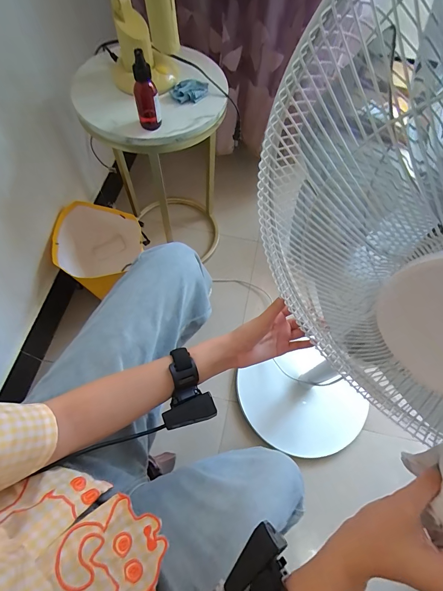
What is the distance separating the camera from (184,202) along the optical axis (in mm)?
1110

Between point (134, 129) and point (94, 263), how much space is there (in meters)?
0.61

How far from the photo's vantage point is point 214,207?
3.702 feet

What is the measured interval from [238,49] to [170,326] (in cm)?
83.7

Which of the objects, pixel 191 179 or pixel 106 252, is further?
pixel 191 179

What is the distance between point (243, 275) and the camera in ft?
3.58

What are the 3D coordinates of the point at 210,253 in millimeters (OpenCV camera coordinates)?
(-39, -149, 1091)

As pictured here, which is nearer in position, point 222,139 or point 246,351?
point 246,351

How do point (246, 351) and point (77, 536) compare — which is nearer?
point (77, 536)

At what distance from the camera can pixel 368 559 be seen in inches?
9.75

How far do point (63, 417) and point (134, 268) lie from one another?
247 mm

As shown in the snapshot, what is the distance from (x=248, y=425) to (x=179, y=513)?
52.5 cm

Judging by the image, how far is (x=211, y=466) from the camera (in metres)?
0.51

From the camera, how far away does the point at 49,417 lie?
31.6 centimetres

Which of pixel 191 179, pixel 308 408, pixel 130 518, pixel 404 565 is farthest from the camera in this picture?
pixel 191 179

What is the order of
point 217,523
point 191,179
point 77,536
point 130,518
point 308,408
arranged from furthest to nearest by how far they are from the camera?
point 191,179 > point 308,408 > point 217,523 > point 130,518 > point 77,536

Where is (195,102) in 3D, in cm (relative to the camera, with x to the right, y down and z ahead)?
(-5.2, -39.2, 61.6)

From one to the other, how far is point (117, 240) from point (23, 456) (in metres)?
0.83

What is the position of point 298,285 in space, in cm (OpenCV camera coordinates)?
(10.1, -1.4, 39.8)

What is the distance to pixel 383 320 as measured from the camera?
219 millimetres

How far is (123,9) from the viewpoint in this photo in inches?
20.13

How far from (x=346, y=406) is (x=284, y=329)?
51.7 cm

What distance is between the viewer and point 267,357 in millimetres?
447
